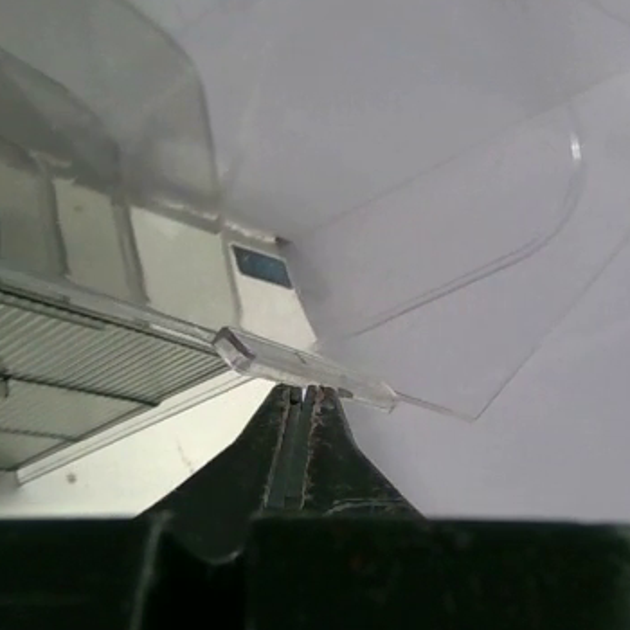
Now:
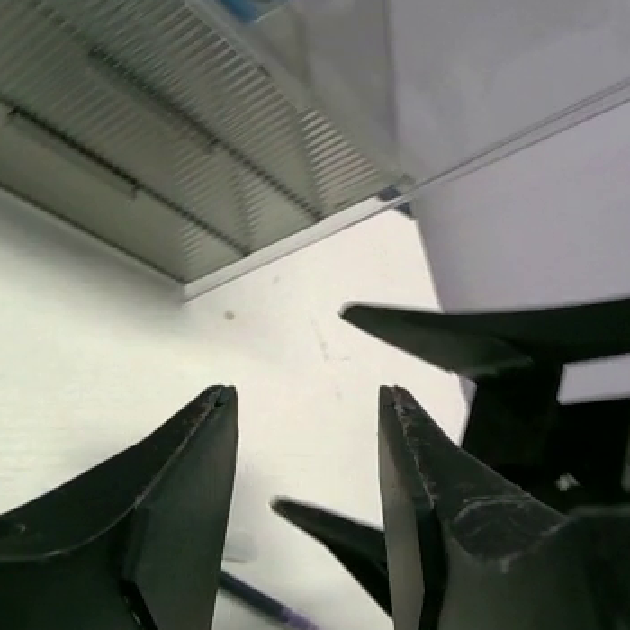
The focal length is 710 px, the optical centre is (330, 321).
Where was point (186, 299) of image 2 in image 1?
[21, 483]
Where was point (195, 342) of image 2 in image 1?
hidden
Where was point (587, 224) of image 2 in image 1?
[470, 283]
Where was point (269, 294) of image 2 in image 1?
[124, 438]
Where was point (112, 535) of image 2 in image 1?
on the gripper
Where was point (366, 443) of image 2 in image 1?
hidden
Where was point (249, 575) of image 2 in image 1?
out of view
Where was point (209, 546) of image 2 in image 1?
on the gripper
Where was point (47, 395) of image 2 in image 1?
out of view
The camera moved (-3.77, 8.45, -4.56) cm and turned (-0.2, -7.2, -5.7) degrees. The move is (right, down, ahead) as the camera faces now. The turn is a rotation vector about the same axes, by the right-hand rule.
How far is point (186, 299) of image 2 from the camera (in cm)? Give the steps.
In image 1: (21, 483)
Lens distortion: small
Without the rotation = (21, 483) rotated by (0.2, 7.2, 5.7) degrees = (109, 447)
Shift in y = 447 - 299 = 148 px
Pixels from centre = 447 - 321 = 126 px
Depth = (focal length · move down - pixels from centre · move ahead) / shift = (710 · 8.45 - 126 · (-4.56)) / 148 = (5999.5 - (-574.56)) / 148 = 6574.06 / 148 = 44.4 cm
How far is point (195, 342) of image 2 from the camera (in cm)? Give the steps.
In image 1: hidden, so can't triangulate
Depth by eye ≈ 43.5 cm
